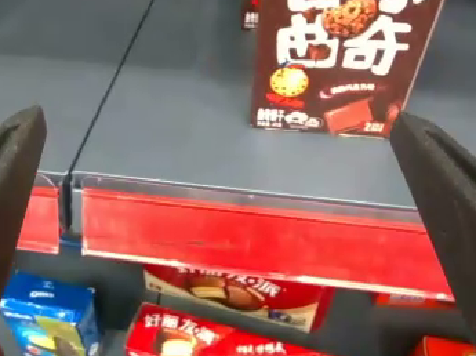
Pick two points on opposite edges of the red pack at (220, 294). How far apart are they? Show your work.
Actual size ≈ 24.2 cm
Opposite edges: (147, 283), (325, 310)
Size in the image = sqrt((325 - 147)^2 + (310 - 283)^2) = 180 px
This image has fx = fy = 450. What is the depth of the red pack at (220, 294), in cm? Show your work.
Depth = focal length * actual size / size in the image = 450 * 24.2 / 180 = 60.5 cm
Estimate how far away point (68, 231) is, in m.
0.27
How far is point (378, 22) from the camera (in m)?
0.23
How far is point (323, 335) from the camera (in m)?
0.60
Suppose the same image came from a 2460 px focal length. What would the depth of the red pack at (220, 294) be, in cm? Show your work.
Depth = focal length * actual size / size in the image = 2460 * 24.2 / 180 = 330.7 cm
